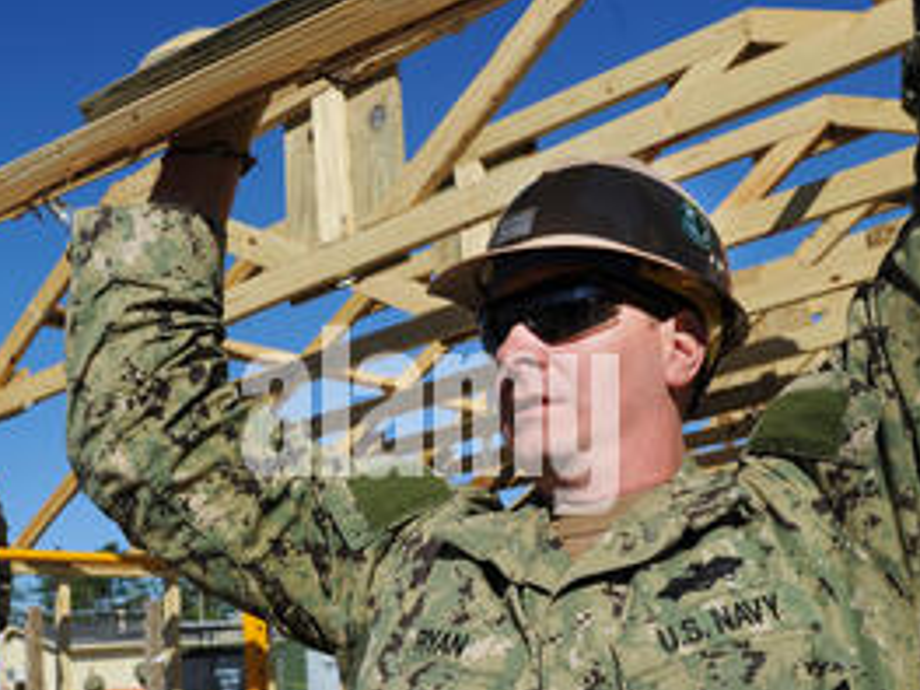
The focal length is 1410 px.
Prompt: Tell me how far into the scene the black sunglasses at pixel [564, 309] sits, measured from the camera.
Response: The range from the camera to the black sunglasses at pixel [564, 309] is 110.8 centimetres.

